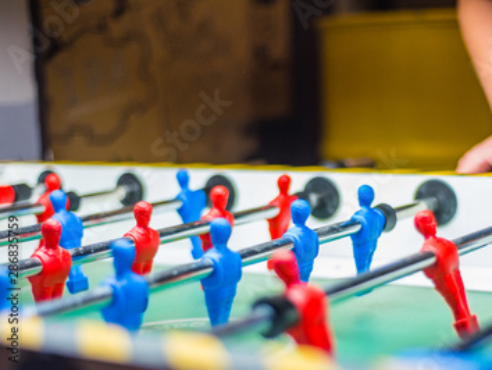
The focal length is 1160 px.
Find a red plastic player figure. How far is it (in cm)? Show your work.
Location: (446, 273)
Edge pixels: (423, 210), (470, 334)
Apparent span = √((470 - 423)² + (334 - 210)²) = 133 px
Physical span ≈ 10.6 cm
Depth = focal length · physical span / apparent span = 1160 · 10.6 / 133 = 92.5 cm
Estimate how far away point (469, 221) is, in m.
1.205
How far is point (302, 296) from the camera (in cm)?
73.2
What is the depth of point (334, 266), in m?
1.271
